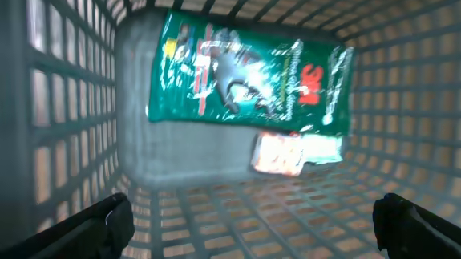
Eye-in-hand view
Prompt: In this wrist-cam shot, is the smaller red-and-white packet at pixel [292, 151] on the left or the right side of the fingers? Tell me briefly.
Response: The answer is right.

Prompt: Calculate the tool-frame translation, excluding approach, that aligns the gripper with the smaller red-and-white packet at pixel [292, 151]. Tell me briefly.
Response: Go 5.3 centimetres to the right and 15.0 centimetres down.

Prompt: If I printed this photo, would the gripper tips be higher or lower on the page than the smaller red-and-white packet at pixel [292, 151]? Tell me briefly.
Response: In the photo, the gripper tips appear lower than the smaller red-and-white packet at pixel [292, 151].

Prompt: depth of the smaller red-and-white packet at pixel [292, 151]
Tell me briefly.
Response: I'd estimate 39.4 centimetres.

